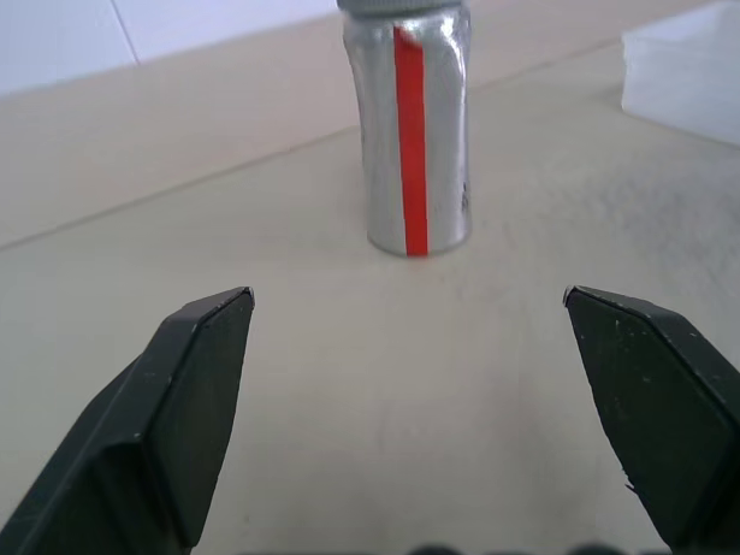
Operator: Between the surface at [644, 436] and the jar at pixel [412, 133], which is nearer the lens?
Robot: The surface at [644, 436].
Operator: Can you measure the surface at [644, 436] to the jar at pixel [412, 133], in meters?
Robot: About 0.148 m.
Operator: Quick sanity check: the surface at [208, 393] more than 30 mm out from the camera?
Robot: Yes.
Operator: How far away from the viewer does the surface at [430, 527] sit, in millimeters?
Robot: About 123 mm.
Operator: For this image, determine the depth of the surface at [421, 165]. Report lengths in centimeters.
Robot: About 20.0 cm.
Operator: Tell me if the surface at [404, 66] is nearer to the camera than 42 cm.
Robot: Yes.
